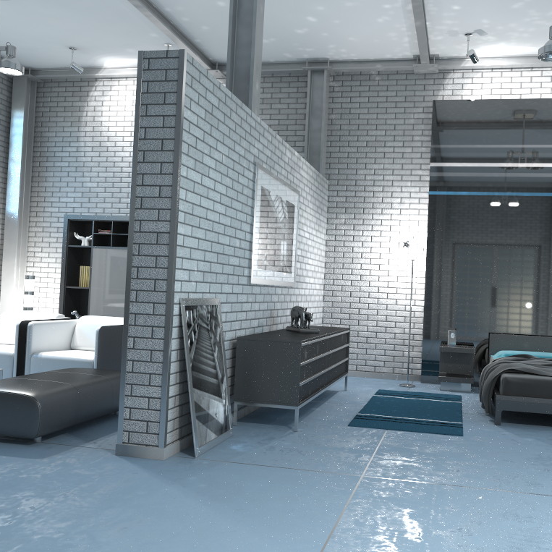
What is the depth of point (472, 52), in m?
7.08
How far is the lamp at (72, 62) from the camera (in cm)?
814.0
